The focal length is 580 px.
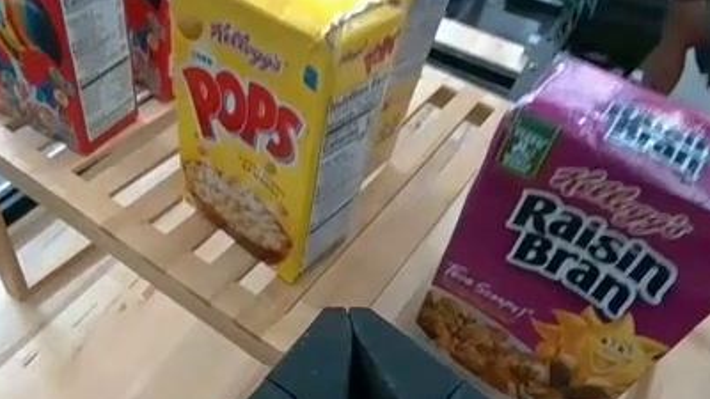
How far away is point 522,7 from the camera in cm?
265.3

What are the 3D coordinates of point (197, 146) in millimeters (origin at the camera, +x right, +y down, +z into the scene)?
(-67, -22, 240)

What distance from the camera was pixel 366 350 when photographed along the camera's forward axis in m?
0.08

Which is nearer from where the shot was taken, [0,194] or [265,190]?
[265,190]

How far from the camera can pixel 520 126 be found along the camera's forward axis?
6.23 inches

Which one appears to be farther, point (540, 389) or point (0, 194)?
point (0, 194)

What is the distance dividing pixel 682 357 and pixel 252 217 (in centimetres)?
43.0

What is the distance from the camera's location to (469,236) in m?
0.19

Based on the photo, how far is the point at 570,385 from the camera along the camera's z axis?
0.663 feet

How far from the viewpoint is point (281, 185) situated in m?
0.22

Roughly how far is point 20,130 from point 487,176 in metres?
0.24

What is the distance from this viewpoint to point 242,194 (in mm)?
238

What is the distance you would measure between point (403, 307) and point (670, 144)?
13.5 cm

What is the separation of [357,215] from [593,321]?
13.8cm

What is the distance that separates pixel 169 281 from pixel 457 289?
0.412 ft

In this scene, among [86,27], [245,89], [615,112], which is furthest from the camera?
[86,27]

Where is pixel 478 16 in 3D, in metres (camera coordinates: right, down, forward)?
(0.539, -0.807, 2.665)

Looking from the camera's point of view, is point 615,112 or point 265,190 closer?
point 615,112

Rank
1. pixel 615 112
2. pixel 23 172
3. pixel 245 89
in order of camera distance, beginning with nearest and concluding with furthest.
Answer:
1. pixel 615 112
2. pixel 245 89
3. pixel 23 172

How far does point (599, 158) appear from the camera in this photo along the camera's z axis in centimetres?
15.3

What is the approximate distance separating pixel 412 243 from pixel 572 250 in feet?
0.41

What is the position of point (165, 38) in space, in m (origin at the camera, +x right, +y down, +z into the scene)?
(-0.099, -0.084, 0.297)

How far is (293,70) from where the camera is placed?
0.602 feet
